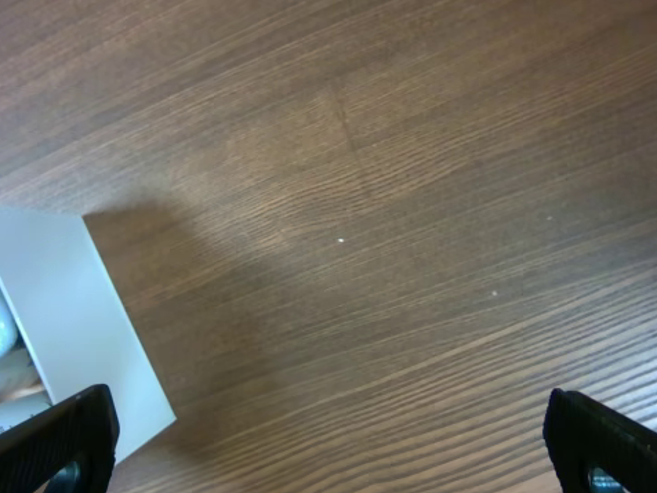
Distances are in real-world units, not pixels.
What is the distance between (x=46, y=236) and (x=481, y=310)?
12.46 inches

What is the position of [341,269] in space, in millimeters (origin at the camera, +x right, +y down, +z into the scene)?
(10, 18, 342)

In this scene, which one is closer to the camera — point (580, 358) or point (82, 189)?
point (580, 358)

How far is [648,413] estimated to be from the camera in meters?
0.309

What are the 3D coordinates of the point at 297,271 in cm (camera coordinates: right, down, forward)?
(-2.3, 1.9, 34.6)

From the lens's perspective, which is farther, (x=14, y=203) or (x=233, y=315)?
(x=14, y=203)

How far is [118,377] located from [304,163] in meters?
0.205

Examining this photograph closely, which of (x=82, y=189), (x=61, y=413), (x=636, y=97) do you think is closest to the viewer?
(x=61, y=413)

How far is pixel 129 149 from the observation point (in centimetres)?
36.9

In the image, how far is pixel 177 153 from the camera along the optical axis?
14.29 inches

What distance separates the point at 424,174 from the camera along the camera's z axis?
13.19 inches

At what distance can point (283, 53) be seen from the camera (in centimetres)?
35.3

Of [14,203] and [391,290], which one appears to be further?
[14,203]

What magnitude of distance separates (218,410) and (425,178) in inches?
9.44

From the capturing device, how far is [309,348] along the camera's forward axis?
1.126 ft

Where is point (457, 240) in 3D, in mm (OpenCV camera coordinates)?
(96, -4, 330)

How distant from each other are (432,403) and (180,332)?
202mm

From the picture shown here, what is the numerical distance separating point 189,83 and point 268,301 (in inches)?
7.35

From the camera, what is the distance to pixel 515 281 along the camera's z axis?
0.324m

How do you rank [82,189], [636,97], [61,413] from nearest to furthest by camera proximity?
[61,413] → [636,97] → [82,189]

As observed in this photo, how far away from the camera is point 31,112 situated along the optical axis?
38.2cm

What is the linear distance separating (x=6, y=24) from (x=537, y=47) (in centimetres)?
43.9

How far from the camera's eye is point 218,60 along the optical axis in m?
0.361
